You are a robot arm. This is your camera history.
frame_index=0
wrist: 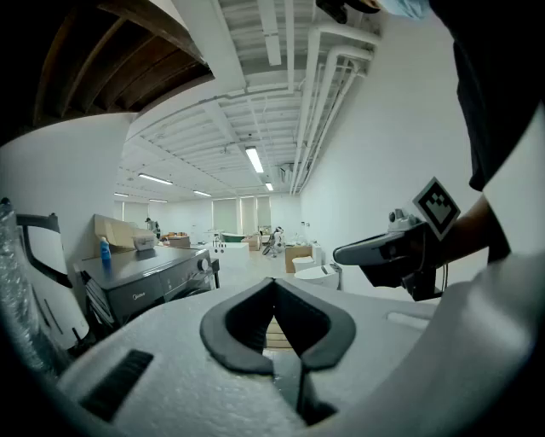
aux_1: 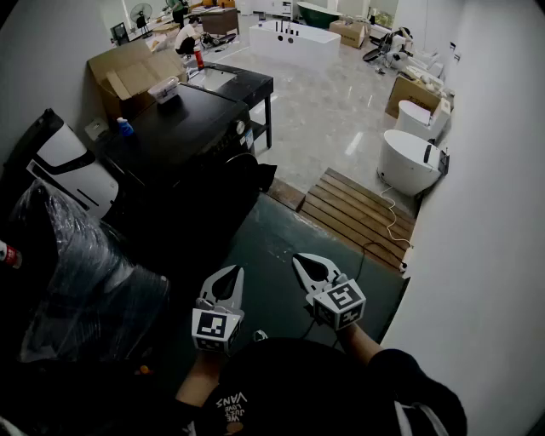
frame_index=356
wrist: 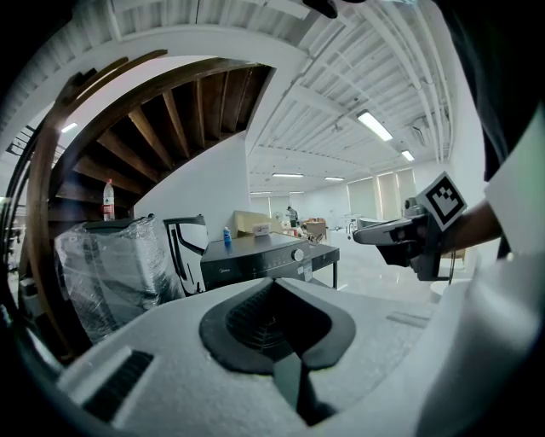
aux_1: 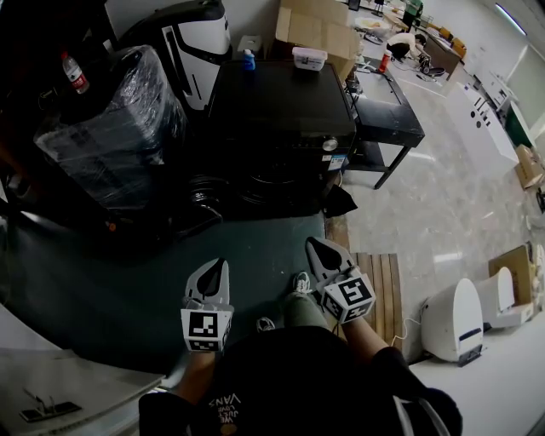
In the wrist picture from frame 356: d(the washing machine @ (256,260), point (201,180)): 1.64 meters.
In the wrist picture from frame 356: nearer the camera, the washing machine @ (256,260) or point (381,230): Point (381,230).
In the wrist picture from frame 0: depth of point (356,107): 1.00 meters.
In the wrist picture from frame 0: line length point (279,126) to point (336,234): 2.08 meters.
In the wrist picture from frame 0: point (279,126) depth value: 2.03 meters.
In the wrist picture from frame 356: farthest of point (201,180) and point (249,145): Point (249,145).
